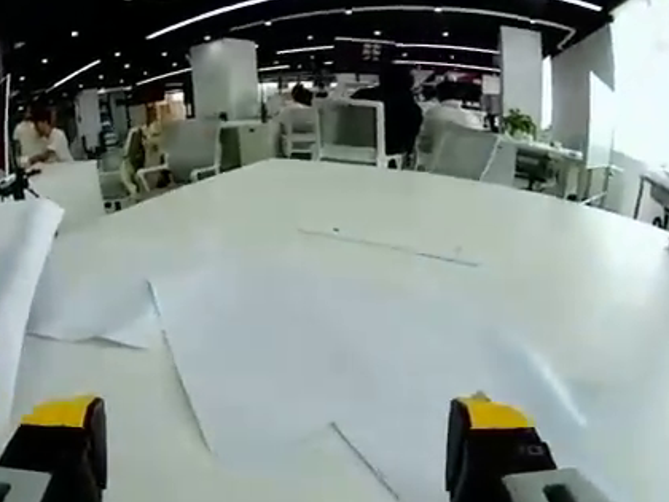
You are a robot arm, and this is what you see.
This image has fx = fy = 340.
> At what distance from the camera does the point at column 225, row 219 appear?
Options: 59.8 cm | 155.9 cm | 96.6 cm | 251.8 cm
59.8 cm
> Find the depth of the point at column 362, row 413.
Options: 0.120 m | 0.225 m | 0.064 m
0.225 m
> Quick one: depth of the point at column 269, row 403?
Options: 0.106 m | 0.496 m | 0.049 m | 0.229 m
0.229 m
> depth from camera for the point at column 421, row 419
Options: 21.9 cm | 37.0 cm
21.9 cm
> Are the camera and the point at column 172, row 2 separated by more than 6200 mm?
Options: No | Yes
No
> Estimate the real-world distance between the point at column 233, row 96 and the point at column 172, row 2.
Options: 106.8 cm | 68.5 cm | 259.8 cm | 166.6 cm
259.8 cm
